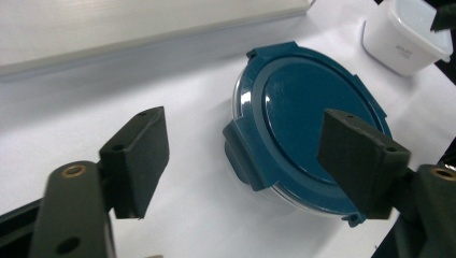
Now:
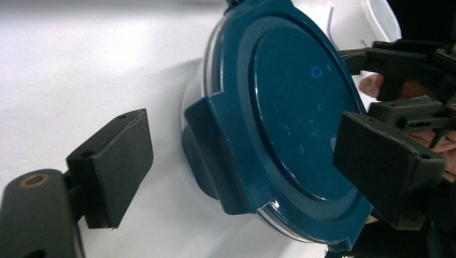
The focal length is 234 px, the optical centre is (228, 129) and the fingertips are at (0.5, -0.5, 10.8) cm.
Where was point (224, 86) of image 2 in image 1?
[243, 112]
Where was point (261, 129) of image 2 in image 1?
[273, 137]
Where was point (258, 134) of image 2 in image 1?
[272, 139]
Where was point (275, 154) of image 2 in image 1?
[285, 152]
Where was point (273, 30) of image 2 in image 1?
[282, 68]
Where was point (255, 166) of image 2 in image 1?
[268, 159]
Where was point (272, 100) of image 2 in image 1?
[282, 116]
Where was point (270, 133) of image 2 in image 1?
[279, 139]
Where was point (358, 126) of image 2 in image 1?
[337, 122]
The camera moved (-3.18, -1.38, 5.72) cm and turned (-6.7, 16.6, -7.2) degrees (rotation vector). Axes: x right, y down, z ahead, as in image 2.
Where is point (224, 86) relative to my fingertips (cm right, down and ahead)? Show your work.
Match in image 1: (243, 112)
Lens distortion: small
With the camera's turn undone = (243, 112) rotated by (6.7, -16.6, 7.2) degrees = (178, 81)
Parallax in x = 178 − 224 = -46 px
Pixels from centre = 178 − 228 = -50 px
Depth = (focal length × move right − pixels from centre × move ahead) / parallax = (234 × (-3.18) − (-50) × 5.72) / (-46) = (-744.12 − (-286)) / (-46) = -458.12 / (-46) = 10.0 cm
Right of the camera = (x − centre x) × depth / focal length = (224 − 228) × 10.0 / 234 = -0.2 cm
Down from the camera = (y − centre y) × depth / focal length = (86 − 129) × 10.0 / 234 = -1.8 cm
Offset = (right, down, depth) − fingertips = (-0.2, -1.8, 10.0) − (0.5, -0.5, 10.8) = (-0.7, -1.3, -0.8) cm
If I closed now, would that point be between the fingertips? maybe
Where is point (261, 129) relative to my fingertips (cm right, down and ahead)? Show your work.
Match in image 1: (273, 137)
Lens distortion: small
With the camera's turn undone = (273, 137) rotated by (6.7, -16.6, 7.2) degrees = (205, 111)
Parallax in x = 205 − 261 = -56 px
Pixels from centre = 205 − 228 = -23 px
Depth = (focal length × move right − pixels from centre × move ahead) / parallax = (234 × (-3.18) − (-23) × 5.72) / (-56) = (-744.12 − (-131.56)) / (-56) = -612.56 / (-56) = 10.9 cm
Right of the camera = (x − centre x) × depth / focal length = (261 − 228) × 10.9 / 234 = 1.5 cm
Down from the camera = (y − centre y) × depth / focal length = (129 − 129) × 10.9 / 234 = 0.0 cm
Offset = (right, down, depth) − fingertips = (1.5, 0.0, 10.9) − (0.5, -0.5, 10.8) = (1.0, 0.5, 0.1) cm
If I closed now, would that point be between the fingertips? yes
